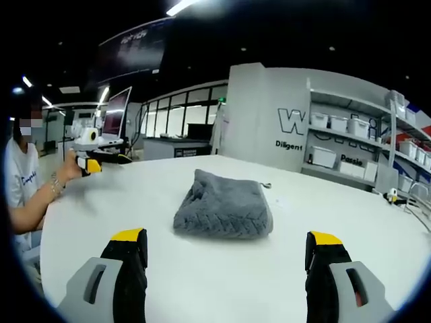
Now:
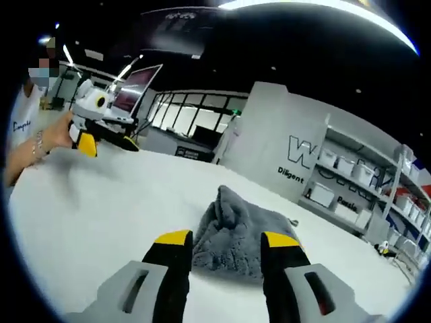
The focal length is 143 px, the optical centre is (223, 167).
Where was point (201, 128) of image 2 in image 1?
[192, 125]
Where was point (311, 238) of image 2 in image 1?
[301, 199]
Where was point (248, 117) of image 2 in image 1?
[233, 102]
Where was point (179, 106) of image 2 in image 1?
[166, 110]
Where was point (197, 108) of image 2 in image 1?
[184, 107]
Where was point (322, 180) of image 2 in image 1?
[320, 142]
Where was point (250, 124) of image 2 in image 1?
[236, 109]
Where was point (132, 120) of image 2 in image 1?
[122, 140]
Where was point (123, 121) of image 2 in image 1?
[115, 143]
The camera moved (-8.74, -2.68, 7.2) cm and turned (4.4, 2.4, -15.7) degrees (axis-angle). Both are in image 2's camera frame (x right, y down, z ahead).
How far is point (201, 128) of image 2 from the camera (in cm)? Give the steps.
Same point in image 1: (192, 125)
Lens distortion: small
Without the rotation = (192, 125) rotated by (-4.4, -2.4, 15.7) degrees = (197, 129)
Shift in x = 197 − 201 = -4 px, too small to triangulate
Depth by eye ≈ 401.5 cm
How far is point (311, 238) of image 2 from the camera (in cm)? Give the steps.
Same point in image 1: (301, 199)
Lens distortion: too large to triangulate
Depth by eye ≈ 38.1 cm
